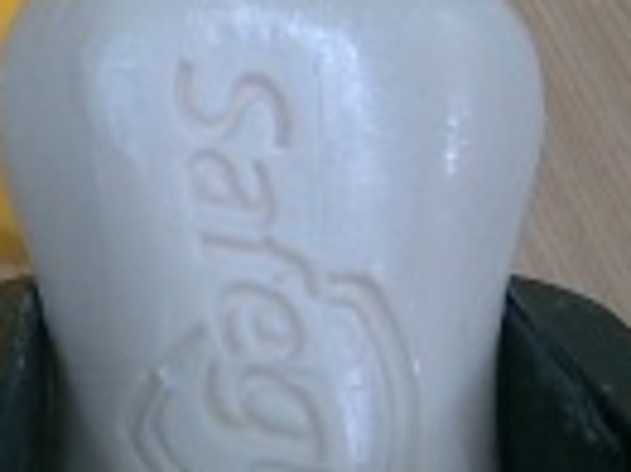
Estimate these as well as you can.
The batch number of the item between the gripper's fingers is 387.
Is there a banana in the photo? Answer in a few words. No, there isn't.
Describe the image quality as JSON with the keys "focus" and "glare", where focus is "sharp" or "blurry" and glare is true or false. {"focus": "blurry", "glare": true}
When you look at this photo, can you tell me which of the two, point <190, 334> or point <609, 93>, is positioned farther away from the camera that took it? Point <609, 93>.
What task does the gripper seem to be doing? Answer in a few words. Grasping or reaching around a pale object
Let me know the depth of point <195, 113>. The depth is 75 mm.
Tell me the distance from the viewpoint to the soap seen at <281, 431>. Roughly 72 mm from the viewpoint.
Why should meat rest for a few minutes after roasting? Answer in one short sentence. Resting helps the meat keep its juices when it is cut.
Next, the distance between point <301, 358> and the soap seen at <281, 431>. Just about 5 mm.
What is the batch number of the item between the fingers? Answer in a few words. 387
